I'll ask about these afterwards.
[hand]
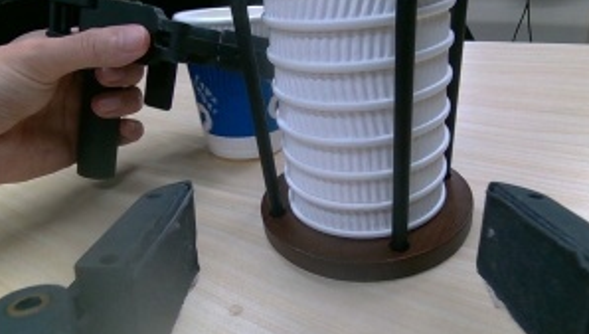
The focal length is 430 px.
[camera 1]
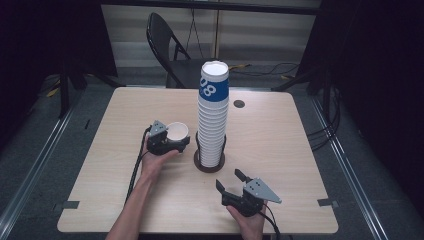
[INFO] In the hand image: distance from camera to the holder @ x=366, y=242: 7 inches
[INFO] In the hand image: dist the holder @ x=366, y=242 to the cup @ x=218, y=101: 5 inches
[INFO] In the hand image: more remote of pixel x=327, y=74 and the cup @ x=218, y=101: the cup @ x=218, y=101
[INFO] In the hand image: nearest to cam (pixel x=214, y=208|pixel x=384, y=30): pixel x=384, y=30
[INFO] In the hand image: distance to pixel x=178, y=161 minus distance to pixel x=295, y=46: 6 inches
